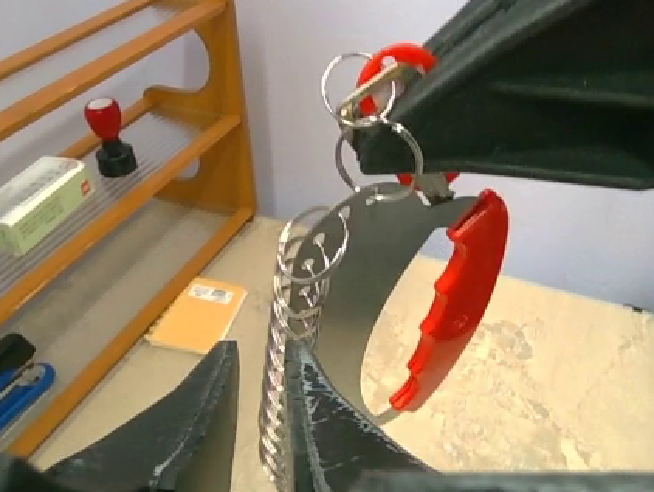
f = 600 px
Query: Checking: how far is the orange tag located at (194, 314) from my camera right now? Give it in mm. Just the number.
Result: 666
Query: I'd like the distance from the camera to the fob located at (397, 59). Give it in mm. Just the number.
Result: 149
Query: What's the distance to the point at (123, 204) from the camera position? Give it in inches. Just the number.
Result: 23.0
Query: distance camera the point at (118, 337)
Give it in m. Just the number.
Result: 0.627
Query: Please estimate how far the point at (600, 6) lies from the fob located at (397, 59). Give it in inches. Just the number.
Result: 1.8
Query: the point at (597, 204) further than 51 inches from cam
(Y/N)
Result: N
